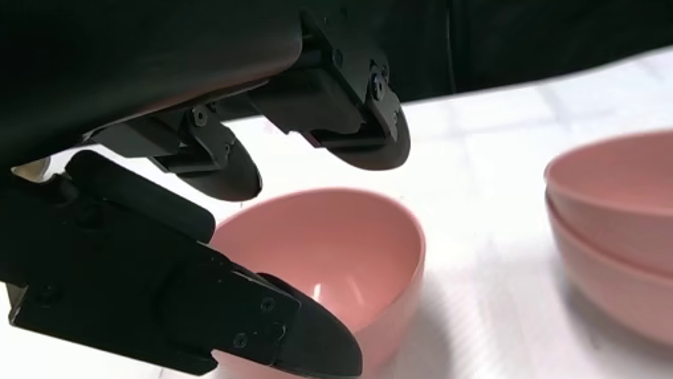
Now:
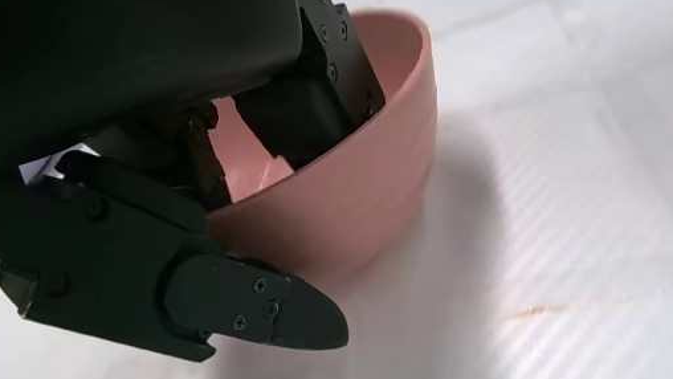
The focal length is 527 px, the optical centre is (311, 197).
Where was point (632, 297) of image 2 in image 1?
out of view
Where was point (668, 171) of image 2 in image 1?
[516, 359]
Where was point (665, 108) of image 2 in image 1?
[523, 310]
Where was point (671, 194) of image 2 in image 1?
[515, 375]
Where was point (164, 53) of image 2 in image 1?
on the gripper
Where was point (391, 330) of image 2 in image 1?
out of view
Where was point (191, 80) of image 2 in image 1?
on the gripper
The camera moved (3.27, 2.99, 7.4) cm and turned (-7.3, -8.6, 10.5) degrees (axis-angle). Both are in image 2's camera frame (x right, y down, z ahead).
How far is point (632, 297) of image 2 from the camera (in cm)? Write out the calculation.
Same point in image 1: out of view, so can't triangulate
Estimated depth ~ 12.7 cm
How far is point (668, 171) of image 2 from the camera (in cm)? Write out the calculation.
Same point in image 1: (516, 359)
Lens distortion: small
Without the rotation = (516, 359) rotated by (7.3, 8.6, -10.5) degrees = (628, 249)
Shift in y = 249 - 171 = 78 px
Pixels from centre = 249 - 197 = 52 px
Depth = (focal length * move down - pixels from centre * move ahead) / shift = (527 * 2.99 - 52 * 7.4) / 78 = (1575.73 - 384.8) / 78 = 1190.93 / 78 = 15.3 cm
